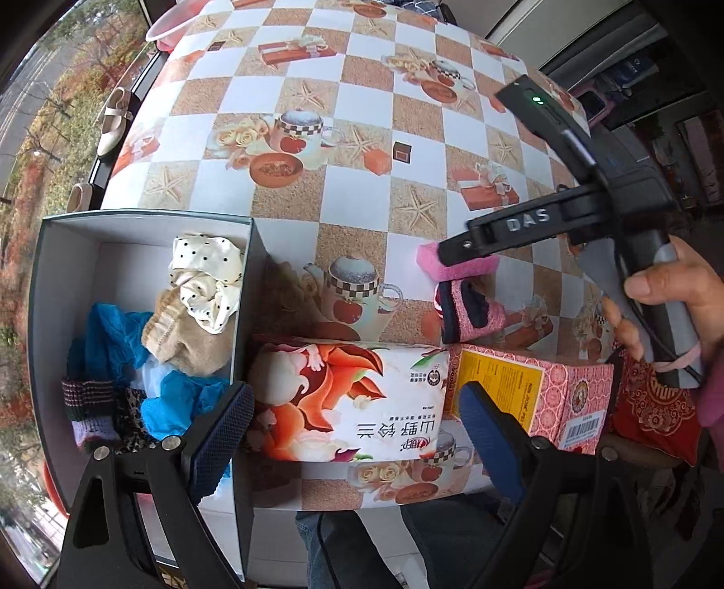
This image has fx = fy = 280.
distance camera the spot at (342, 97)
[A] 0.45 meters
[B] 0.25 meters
B
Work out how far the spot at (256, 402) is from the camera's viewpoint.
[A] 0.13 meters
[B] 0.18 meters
B
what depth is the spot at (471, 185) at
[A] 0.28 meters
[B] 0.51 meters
A
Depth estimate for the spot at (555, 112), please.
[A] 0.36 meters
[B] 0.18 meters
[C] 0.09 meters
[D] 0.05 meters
C
